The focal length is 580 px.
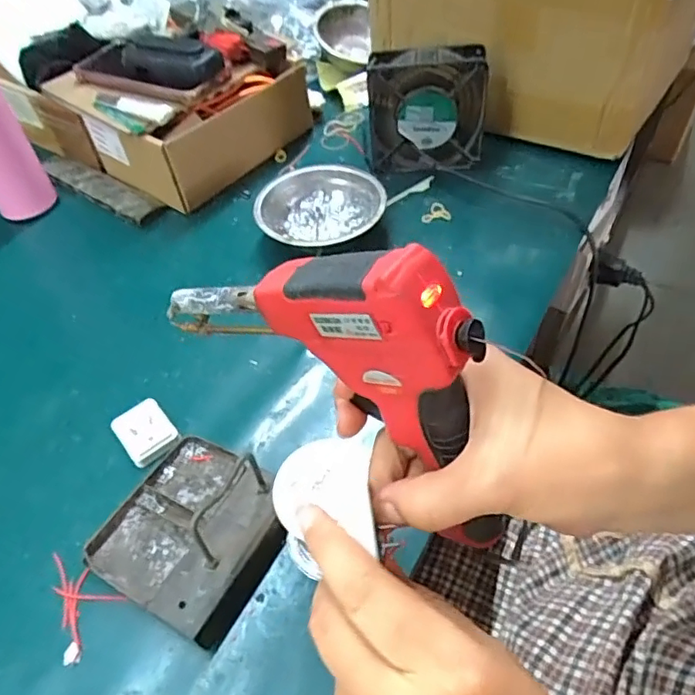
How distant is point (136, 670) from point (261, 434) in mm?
170

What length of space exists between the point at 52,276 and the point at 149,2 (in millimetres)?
399

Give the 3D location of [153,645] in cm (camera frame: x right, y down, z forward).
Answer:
(-11.9, 18.3, 35.3)

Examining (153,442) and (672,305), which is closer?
(153,442)

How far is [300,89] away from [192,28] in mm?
137

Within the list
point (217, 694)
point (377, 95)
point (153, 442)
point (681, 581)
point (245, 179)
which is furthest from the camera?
point (245, 179)

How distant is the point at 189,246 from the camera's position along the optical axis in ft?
1.942

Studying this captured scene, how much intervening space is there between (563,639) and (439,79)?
19.79 inches

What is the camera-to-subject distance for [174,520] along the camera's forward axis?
39.2 centimetres

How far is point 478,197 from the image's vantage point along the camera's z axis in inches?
23.30

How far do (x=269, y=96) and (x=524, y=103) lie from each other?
274 mm

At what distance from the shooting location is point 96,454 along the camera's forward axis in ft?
1.462

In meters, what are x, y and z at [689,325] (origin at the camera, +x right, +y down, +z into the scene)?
(0.790, -0.051, 1.334)

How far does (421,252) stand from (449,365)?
41 mm

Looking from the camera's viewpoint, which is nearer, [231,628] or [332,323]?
[332,323]

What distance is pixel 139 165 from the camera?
2.077ft

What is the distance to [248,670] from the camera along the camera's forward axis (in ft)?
1.118

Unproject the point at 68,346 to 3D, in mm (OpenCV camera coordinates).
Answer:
(-251, -1, 518)

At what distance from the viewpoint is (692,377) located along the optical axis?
1279 millimetres

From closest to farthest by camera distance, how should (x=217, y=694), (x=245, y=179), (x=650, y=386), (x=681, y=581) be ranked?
(x=217, y=694) < (x=681, y=581) < (x=245, y=179) < (x=650, y=386)

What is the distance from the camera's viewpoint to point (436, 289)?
204 mm

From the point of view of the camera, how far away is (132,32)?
2.397ft

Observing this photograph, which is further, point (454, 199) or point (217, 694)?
point (454, 199)
